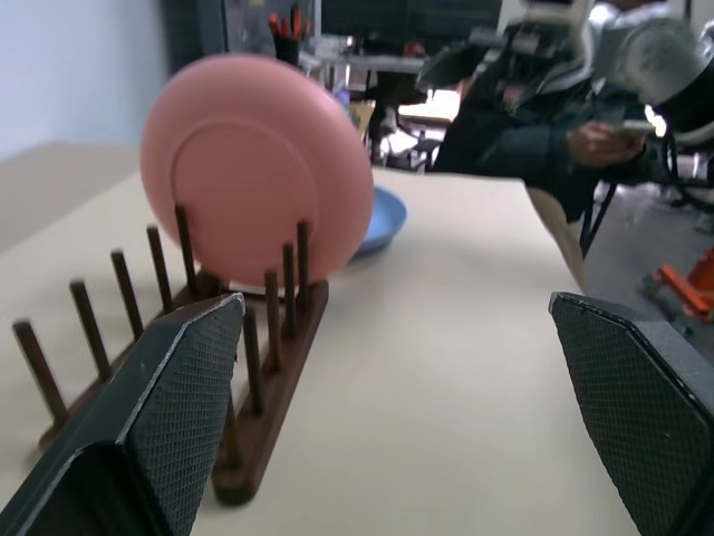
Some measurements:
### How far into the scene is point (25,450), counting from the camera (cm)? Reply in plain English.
Measured from the camera, point (25,450) is 25.4 cm away.

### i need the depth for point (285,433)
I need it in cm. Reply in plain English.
From the look of it, point (285,433) is 28.3 cm from the camera.

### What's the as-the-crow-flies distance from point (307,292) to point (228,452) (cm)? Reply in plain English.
Between point (307,292) and point (228,452), the distance is 14.5 cm.

